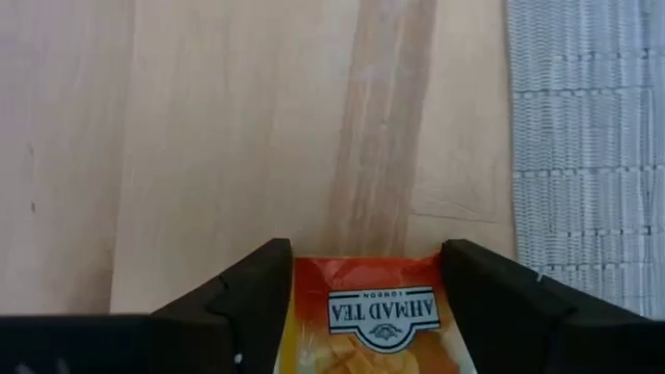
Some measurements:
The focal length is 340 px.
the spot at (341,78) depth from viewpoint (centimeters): 9.3
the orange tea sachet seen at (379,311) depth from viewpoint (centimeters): 9.7
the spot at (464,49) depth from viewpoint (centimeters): 9.2
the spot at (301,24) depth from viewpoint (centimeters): 9.2
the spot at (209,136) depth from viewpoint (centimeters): 9.4
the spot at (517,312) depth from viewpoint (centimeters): 6.8
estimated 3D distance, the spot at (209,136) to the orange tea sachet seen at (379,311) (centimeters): 6.9
